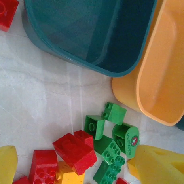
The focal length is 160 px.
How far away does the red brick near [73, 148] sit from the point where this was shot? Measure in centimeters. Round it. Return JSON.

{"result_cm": 21}

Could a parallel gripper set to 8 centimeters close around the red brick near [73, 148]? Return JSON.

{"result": true}

